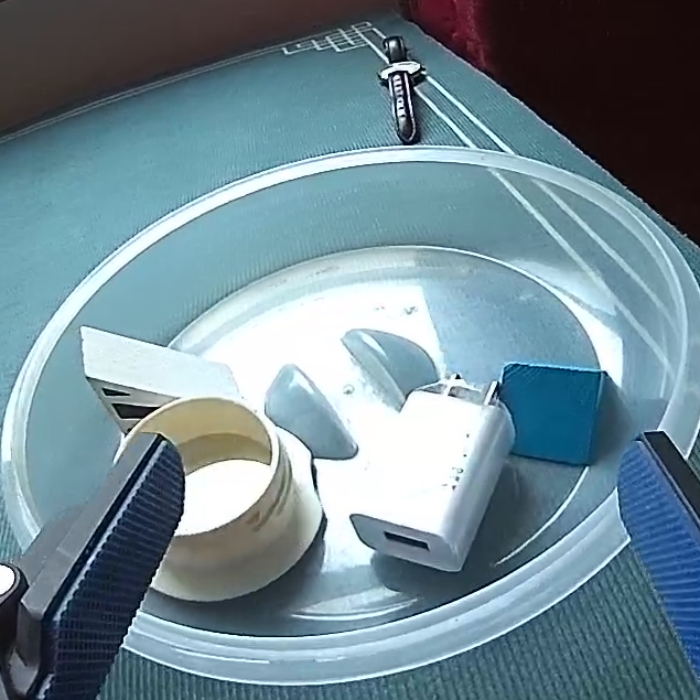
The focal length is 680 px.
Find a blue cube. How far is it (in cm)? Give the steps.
Position in the image: (553, 411)
Edges: (541, 461), (554, 365)
Size in the image = sqrt((554 - 541)**2 + (461 - 365)**2) = 97 px
Physical size ~ 2.9 cm
Depth = focal length * physical size / size in the image = 680 * 2.9 / 97 = 20.3 cm
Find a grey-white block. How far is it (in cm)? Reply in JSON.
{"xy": [138, 364], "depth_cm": 21.5}
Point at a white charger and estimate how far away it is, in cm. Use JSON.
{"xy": [433, 474], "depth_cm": 17.0}
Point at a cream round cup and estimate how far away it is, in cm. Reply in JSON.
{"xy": [237, 501], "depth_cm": 18.5}
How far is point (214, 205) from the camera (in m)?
0.292
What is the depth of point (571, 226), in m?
0.263
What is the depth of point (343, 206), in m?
0.303
